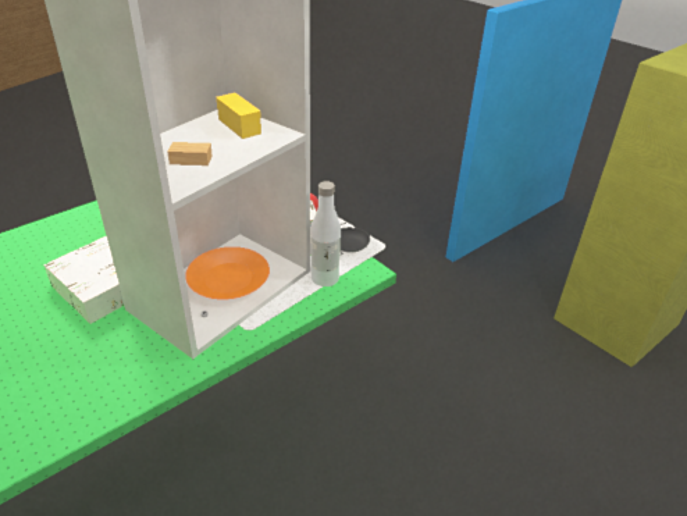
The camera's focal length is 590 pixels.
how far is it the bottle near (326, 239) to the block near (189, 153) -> 1.1 ft
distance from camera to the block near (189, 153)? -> 3.2 ft
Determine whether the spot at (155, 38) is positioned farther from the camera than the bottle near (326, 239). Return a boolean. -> false
